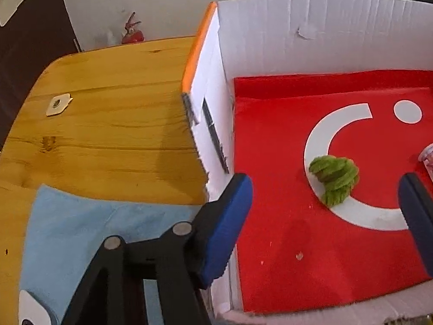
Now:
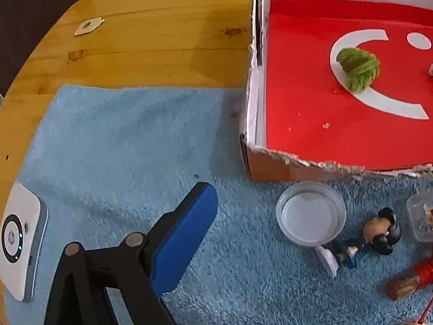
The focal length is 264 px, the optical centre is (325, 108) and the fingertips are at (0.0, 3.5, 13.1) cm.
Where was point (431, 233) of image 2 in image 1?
out of view
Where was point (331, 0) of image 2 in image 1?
[304, 76]
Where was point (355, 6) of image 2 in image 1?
[332, 80]
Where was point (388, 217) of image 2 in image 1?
out of view
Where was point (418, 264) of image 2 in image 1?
out of view
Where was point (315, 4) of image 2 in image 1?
[284, 83]
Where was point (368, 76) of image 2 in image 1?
[345, 190]
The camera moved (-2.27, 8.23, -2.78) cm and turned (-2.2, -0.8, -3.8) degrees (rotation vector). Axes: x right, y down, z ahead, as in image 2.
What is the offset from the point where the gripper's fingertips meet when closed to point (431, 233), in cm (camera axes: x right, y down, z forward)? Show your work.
Same point in image 1: out of view, so can't triangulate
Depth ≈ 14.7 cm
Right of the camera ≈ 6.9 cm
Down from the camera ≈ 8.0 cm
Offset = (right, down, depth) - fingertips = (6.9, 8.0, 14.7) - (0.0, 3.5, 13.1) = (6.9, 4.5, 1.6) cm
Would closing now pinch that exact spot? no
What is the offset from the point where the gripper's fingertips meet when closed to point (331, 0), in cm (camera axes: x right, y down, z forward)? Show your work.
Same point in image 1: (304, 76)
Lens distortion: too large to triangulate
Depth ≈ 28.5 cm
Right of the camera ≈ 0.8 cm
Down from the camera ≈ -12.4 cm
Offset = (right, down, depth) - fingertips = (0.8, -12.4, 28.5) - (0.0, 3.5, 13.1) = (0.8, -15.9, 15.4) cm
Would closing now pinch that exact spot? no
